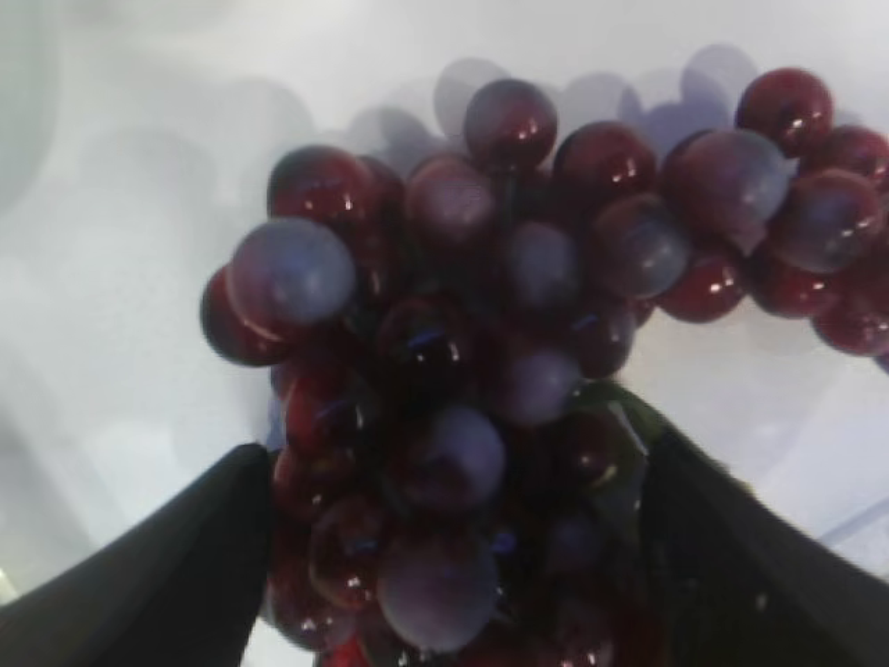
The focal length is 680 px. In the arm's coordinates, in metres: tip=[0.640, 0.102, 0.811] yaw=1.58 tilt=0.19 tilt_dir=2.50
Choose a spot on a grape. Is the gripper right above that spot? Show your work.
Grape: at (785, 104)
Spot straight below the gripper: (457, 491)
Gap right in the picture ≈ 0.066 m
Gap up in the picture ≈ 0.067 m
Picture right, in the arm's axes = (cos(yaw), sin(yaw)) = (cos(1.58), sin(1.58)) = (-0.009, 1.000)
Picture up, in the arm's axes = (-sin(yaw), cos(yaw)) = (-1.000, -0.009)
Move = gap right × picture right + gap up × picture up = 0.066 × (-0.009, 1.000) + 0.067 × (-1.000, -0.009) = (-0.068, 0.065) m
Goal = tip + move = (0.640, 0.102) + (-0.068, 0.065) = (0.572, 0.167) m
Distance to move = √((-0.068)² + 0.065²) = 0.094 m
Lined up (within 0.02 m)? 0.094 ≥ 0.02, so no
